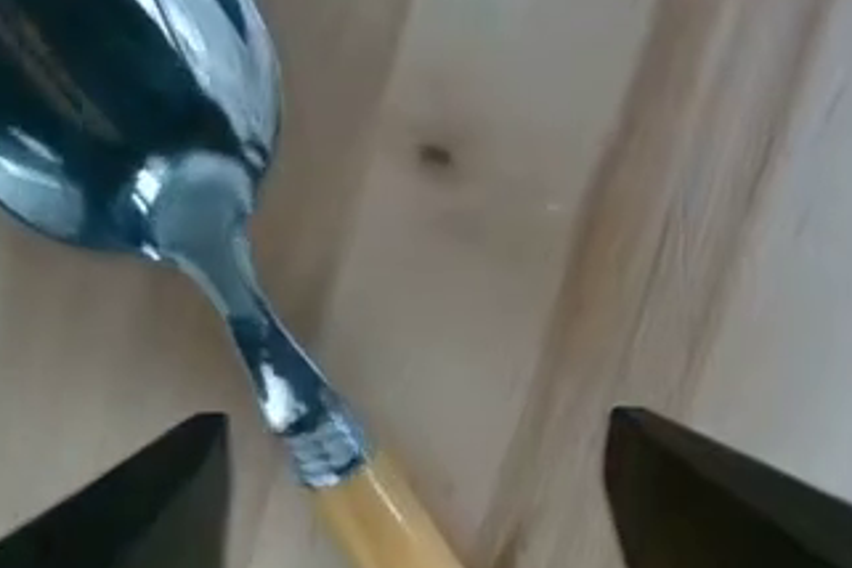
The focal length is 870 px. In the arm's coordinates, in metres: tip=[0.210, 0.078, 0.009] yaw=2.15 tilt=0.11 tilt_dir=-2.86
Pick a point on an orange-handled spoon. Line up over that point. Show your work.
Orange-handled spoon: at (184, 261)
Spot straight below the gripper: (423, 399)
Offset right in the image ~ -0.032 m
Offset up in the image ~ 0.024 m
Image right, in the arm's axes = (cos(yaw), sin(yaw)) = (cos(2.15), sin(2.15)) = (-0.547, 0.837)
Image up, in the arm's axes = (-sin(yaw), cos(yaw)) = (-0.837, -0.547)
Move = offset right * image right + offset up * image up = -0.032 * (-0.547, 0.837) + 0.024 * (-0.837, -0.547) = (-0.003, -0.040) m
Goal = tip + move = (0.210, 0.078) + (-0.003, -0.040) = (0.207, 0.038) m
Distance to move = sqrt((-0.003)**2 + (-0.040)**2) = 0.040 m
Lined up before the move (within 0.02 m)? 0.040 >= 0.02, so no
